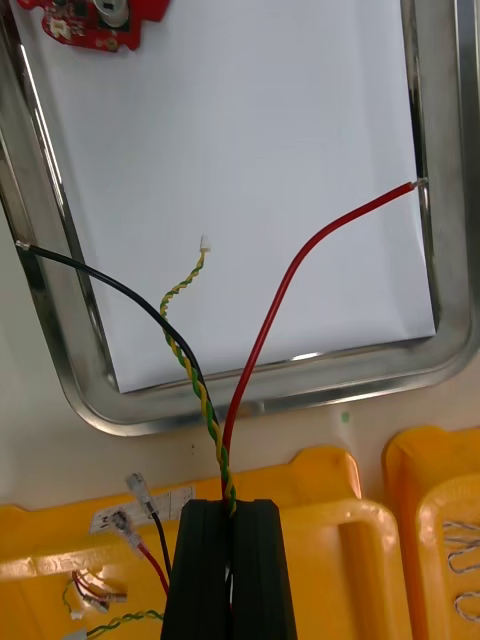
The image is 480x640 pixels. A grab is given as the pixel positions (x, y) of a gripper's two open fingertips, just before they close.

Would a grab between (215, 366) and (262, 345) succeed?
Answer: No

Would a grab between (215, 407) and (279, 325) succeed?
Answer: Yes

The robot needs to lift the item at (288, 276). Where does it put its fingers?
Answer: [[221, 399], [276, 332]]

